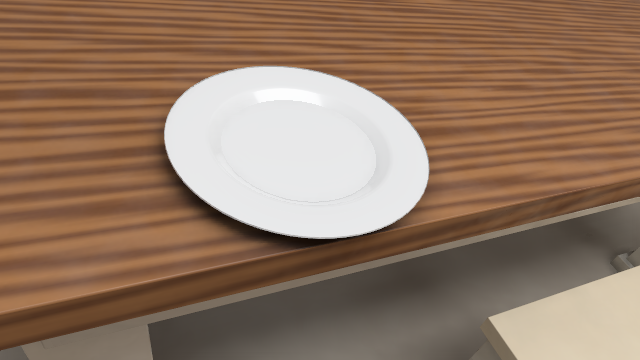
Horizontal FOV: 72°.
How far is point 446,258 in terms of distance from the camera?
1.418 m

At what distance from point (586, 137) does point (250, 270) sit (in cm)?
48.5

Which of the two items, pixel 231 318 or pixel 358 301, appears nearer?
pixel 231 318

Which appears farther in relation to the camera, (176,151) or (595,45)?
(595,45)

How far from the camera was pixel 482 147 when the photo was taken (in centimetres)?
51.4

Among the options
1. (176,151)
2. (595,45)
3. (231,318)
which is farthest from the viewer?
(231,318)

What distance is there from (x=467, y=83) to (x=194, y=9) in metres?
0.406

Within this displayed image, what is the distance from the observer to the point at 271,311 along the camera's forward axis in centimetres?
116.4

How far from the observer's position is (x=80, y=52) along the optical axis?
19.55 inches

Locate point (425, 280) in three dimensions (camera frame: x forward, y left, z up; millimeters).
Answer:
(1337, -322, -307)

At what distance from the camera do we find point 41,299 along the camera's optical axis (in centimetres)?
28.5

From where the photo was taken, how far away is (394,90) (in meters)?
0.571

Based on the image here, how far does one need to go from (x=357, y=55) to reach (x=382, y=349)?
819mm

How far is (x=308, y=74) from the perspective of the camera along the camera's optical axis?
20.64 inches

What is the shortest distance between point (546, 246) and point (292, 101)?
4.529 feet

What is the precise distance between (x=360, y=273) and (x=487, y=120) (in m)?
0.834

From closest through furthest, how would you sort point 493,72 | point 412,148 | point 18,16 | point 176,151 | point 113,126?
point 176,151 < point 113,126 < point 412,148 < point 18,16 < point 493,72

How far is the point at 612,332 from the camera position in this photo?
0.770 metres

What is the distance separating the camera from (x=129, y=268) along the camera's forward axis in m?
0.313

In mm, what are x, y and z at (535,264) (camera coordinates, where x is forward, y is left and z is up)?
(1475, -726, -285)

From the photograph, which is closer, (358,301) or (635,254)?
(358,301)

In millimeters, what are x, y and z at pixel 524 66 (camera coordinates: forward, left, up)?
(709, -331, 184)

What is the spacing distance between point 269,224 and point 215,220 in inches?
1.90
